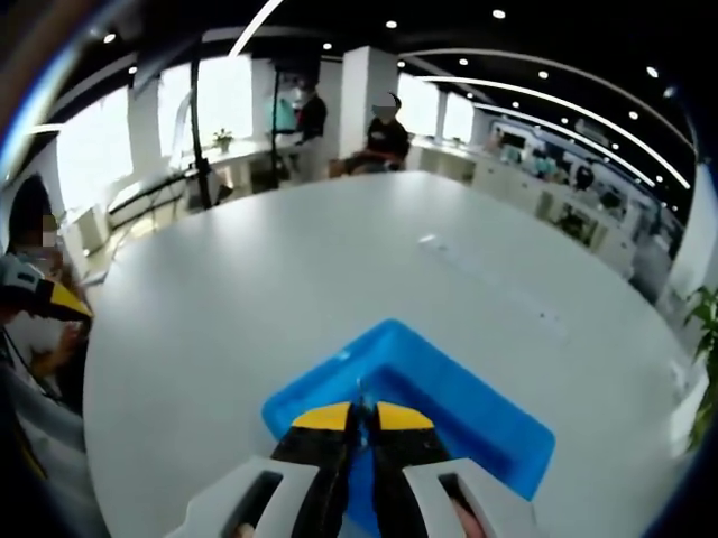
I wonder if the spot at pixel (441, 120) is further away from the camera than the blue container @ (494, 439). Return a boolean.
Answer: true
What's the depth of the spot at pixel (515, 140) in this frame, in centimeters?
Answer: 325.3
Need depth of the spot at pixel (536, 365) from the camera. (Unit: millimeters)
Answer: 211
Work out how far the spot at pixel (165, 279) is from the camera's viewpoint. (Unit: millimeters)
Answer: 288
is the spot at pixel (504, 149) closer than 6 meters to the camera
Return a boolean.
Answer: true
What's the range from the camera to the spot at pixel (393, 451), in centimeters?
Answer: 6.3
